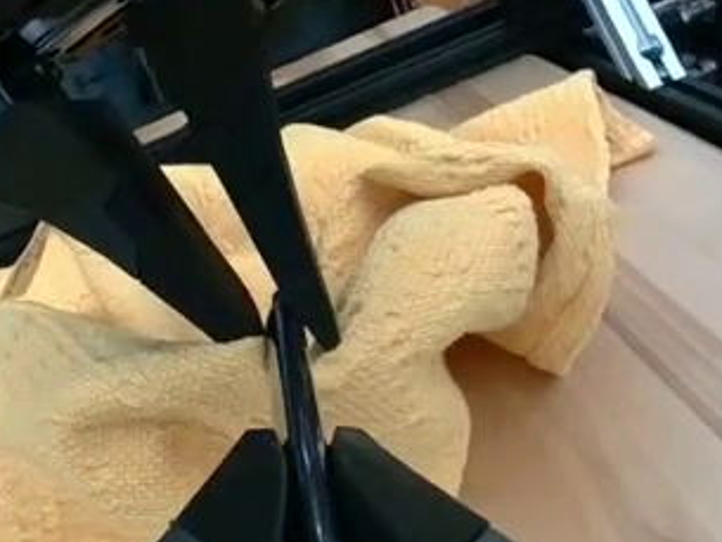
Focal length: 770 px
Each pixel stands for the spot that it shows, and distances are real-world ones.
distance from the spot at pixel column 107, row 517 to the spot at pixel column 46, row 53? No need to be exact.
0.11 m
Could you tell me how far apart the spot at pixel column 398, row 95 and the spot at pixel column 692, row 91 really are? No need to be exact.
0.16 m
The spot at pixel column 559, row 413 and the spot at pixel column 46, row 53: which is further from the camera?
The spot at pixel column 559, row 413
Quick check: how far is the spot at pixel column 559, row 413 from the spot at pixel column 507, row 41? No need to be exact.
0.31 m
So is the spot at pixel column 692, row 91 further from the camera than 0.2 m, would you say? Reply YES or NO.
YES
